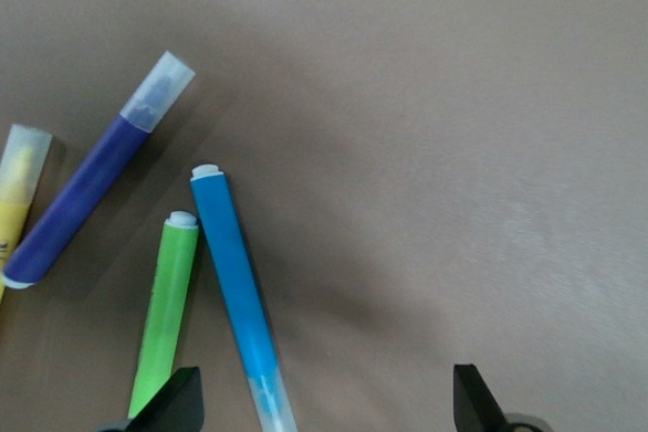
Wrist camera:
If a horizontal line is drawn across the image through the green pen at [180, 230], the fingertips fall below it.
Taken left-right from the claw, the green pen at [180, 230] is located 0.064 metres left.
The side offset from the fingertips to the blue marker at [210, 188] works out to 0.051 metres left.
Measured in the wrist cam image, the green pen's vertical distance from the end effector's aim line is 0.052 metres up.
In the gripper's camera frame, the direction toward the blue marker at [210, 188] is up.
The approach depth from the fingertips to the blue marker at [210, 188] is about 0.026 metres.
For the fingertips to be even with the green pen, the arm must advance 0.025 metres.
